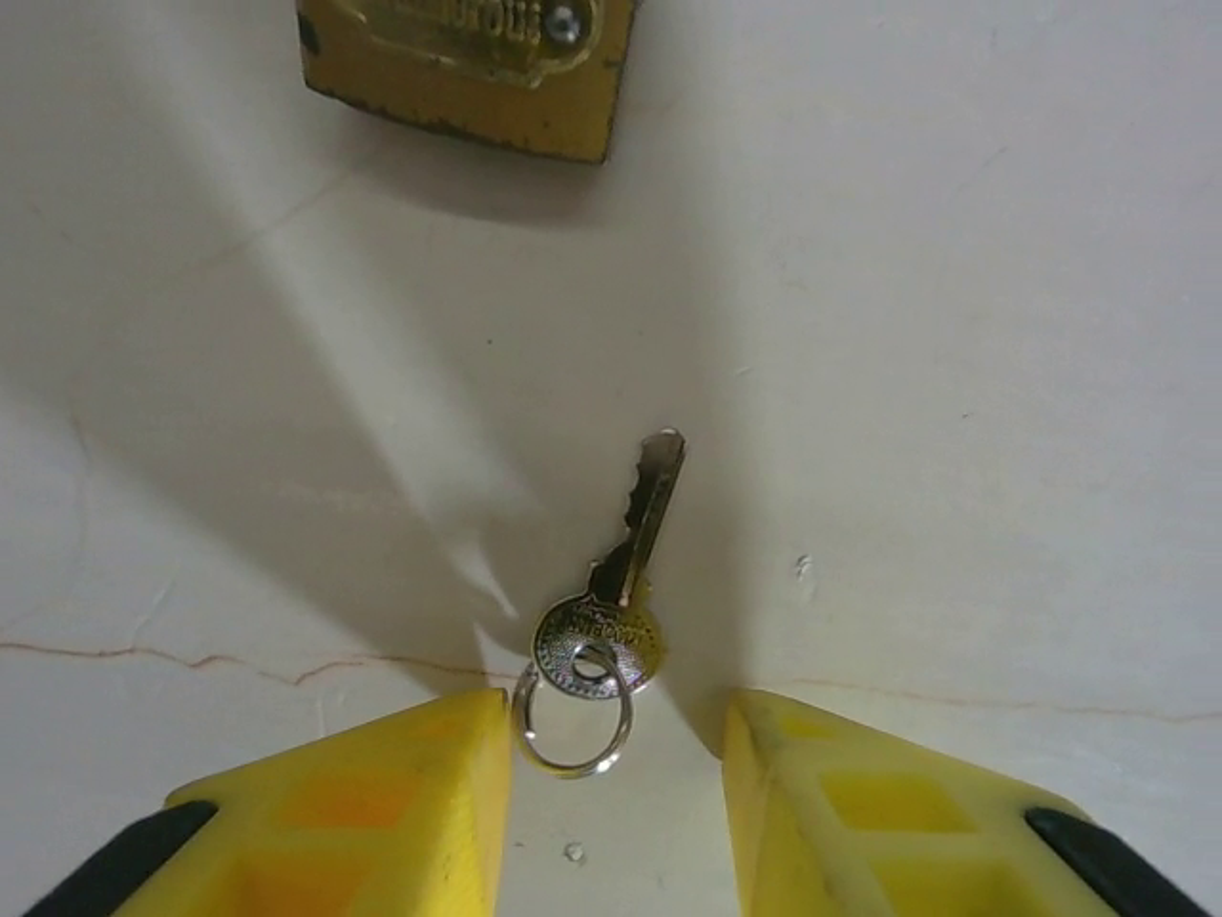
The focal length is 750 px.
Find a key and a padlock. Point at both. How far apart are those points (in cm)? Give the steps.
Key: pixel (608, 616), depth ≈ 8.9 cm
Padlock: pixel (520, 75), depth ≈ 6.3 cm
Gap in the image plane ≈ 5.1 cm
Depth gap = 8.9 - 6.3 = 2.6 cm
Total distance = sqrt(gap in the image plane^2 + depth gap^2) = sqrt(5.1^2 + 2.6^2) = 5.7 cm
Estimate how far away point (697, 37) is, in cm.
7.3
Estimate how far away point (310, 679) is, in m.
0.10
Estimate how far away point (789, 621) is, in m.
0.09
